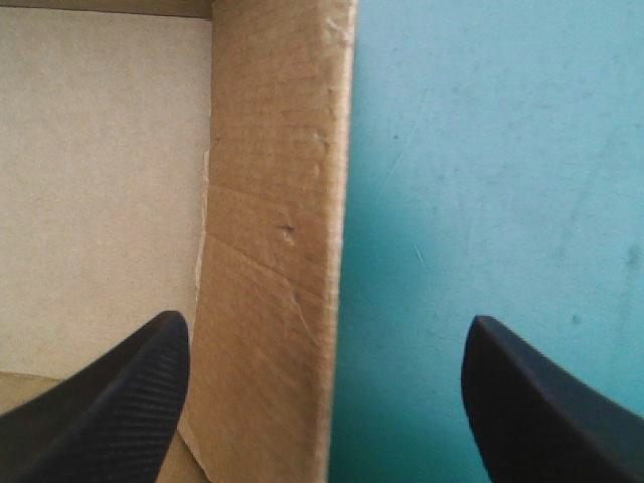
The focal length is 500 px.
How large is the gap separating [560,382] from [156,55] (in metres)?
0.214

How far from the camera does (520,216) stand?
0.227 m

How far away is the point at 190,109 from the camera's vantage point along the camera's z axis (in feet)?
0.764

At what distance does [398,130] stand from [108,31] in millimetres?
142

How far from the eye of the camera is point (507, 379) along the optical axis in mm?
97

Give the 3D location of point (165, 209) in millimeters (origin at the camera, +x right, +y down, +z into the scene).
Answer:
(-73, -4, 236)

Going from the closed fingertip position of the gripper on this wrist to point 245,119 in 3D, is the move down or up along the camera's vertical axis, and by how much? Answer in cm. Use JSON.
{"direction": "up", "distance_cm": 6.7}

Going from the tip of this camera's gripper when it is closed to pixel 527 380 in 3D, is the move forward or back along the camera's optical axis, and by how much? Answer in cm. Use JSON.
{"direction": "back", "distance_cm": 3.3}

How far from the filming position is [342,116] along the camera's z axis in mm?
124

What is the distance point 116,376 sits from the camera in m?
0.087

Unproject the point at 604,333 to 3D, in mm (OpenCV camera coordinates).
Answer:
(128, 52, 227)

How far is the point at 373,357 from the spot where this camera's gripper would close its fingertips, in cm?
12.0

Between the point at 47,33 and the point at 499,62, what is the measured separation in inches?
8.22

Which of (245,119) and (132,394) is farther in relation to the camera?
(245,119)

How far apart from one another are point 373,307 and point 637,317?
0.118 metres

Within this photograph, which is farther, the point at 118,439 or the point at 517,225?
the point at 517,225

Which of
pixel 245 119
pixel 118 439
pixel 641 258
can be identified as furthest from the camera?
pixel 641 258

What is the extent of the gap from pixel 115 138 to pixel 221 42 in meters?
0.072

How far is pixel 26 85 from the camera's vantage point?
0.778 ft

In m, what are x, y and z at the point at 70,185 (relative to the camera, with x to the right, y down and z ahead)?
(-0.119, -0.015, 0.239)

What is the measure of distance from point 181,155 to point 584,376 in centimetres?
21.2

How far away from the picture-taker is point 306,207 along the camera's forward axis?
0.439ft

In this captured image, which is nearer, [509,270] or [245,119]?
[245,119]

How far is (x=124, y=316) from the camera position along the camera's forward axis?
241 mm

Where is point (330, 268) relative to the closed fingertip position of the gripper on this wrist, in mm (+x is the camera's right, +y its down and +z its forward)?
(1, -19, 3)

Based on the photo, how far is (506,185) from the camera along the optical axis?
0.226 metres

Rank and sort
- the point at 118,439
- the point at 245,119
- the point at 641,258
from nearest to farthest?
1. the point at 118,439
2. the point at 245,119
3. the point at 641,258
